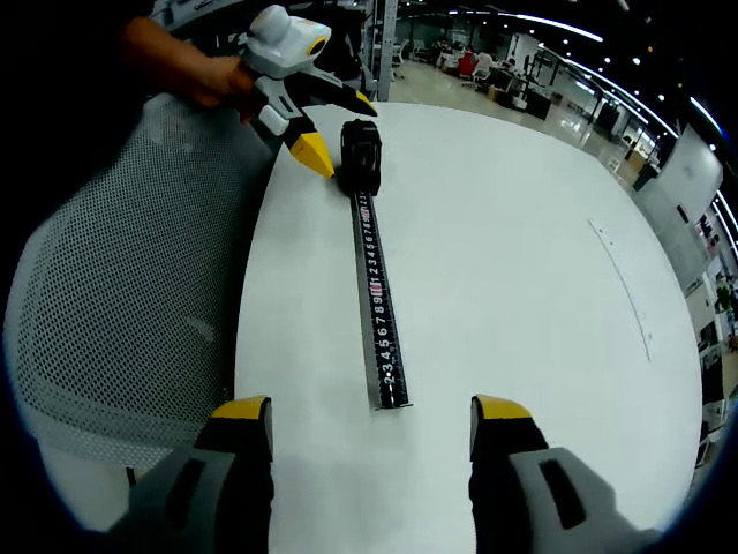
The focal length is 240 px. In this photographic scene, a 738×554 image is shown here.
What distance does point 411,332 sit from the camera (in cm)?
21.0

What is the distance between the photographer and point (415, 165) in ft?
1.13

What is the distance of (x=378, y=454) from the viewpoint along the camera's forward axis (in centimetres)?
15.7

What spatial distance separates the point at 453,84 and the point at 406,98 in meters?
1.76

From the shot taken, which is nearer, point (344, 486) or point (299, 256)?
point (344, 486)

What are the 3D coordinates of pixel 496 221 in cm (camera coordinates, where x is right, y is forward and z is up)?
(16.7, 29.3, 8.7)

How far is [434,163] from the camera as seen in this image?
35.3 cm

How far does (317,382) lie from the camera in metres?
0.18

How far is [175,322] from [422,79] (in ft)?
15.67

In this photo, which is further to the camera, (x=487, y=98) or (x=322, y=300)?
(x=487, y=98)

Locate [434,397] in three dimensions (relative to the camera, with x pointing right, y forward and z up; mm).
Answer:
(50, 182, -93)

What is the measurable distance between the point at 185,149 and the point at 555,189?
61.7cm

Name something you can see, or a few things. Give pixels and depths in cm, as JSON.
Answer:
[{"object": "tape measure", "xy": [360, 143], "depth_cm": 24.7}]

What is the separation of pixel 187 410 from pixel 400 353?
0.20 metres

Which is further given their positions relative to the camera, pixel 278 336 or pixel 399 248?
pixel 399 248

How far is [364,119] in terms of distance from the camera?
1.439 ft

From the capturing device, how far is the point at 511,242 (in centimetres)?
27.5

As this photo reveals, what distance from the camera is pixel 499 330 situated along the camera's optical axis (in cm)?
21.4
